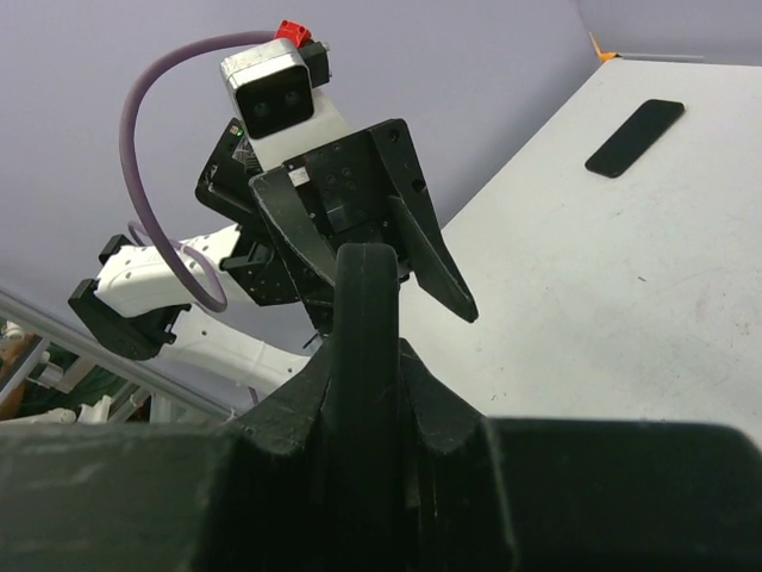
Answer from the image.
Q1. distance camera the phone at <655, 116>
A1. 0.709 m.

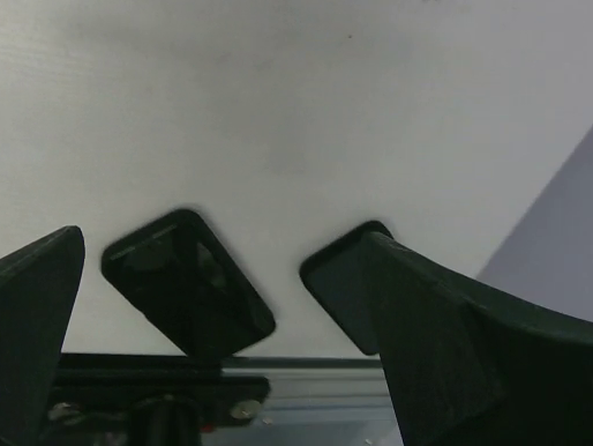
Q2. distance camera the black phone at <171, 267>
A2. 0.311 m.

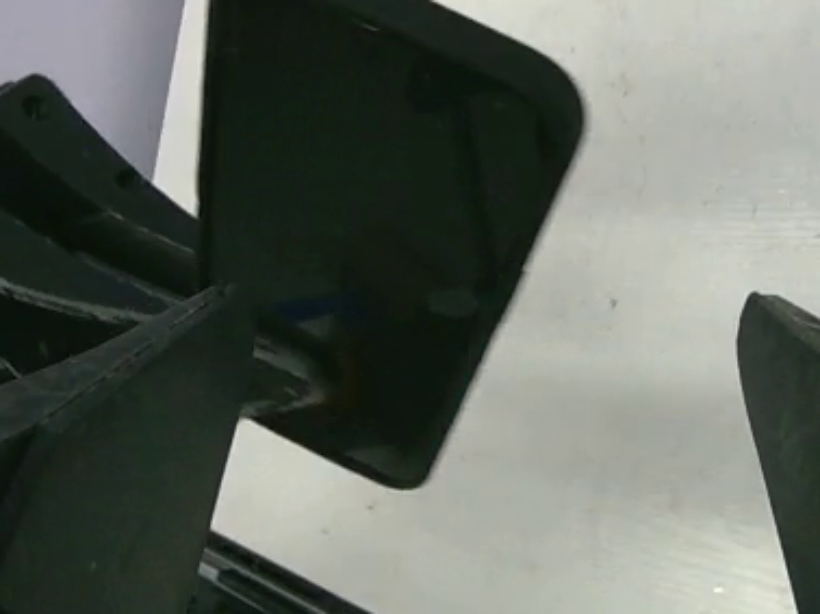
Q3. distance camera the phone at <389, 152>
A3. 0.167 m.

